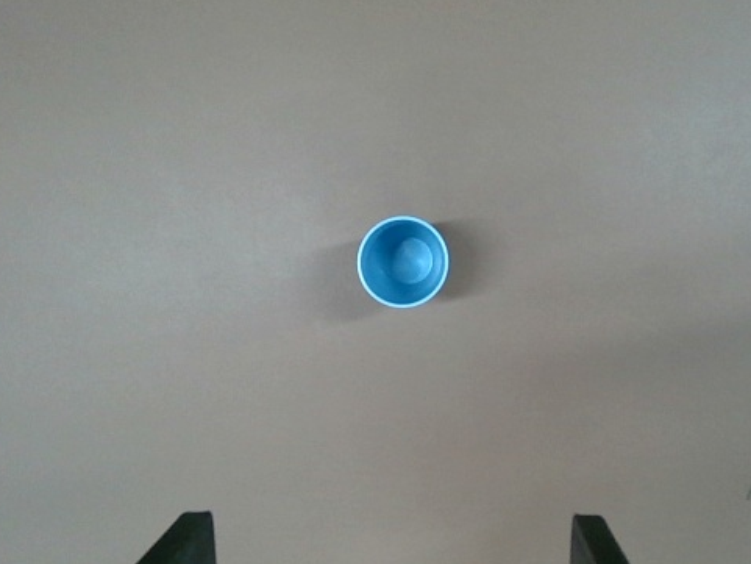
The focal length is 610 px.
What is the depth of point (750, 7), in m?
0.58
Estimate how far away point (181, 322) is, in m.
0.62
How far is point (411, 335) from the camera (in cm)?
62.3
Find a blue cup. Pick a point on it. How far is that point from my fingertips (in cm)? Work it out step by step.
Where the fingertips would meet: at (393, 551), depth ≈ 16.4 cm
Blue cup: at (403, 260), depth ≈ 59.7 cm
Ahead = object depth - fingertip depth = 59.7 - 16.4 = 43.3 cm
Right of the fingertips ≈ -1.7 cm
Down from the fingertips ≈ -12.3 cm
Total distance = √(ahead² + right² + down²) = √(43.3² + (-1.7)² + (-12.3)²) = 45.0 cm
